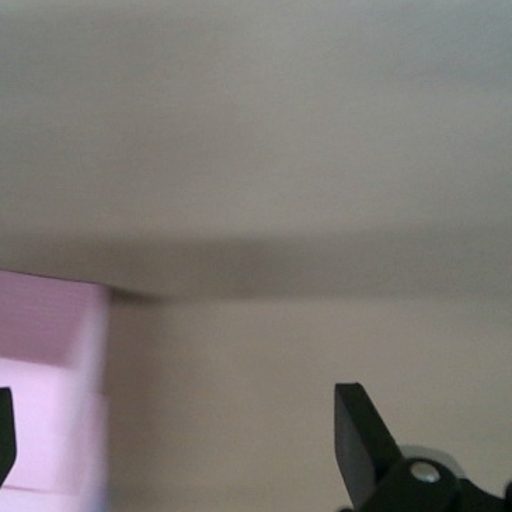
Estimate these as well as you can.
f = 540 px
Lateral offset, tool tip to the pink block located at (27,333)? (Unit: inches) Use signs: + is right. -2.4
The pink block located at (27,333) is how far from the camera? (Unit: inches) 8.3
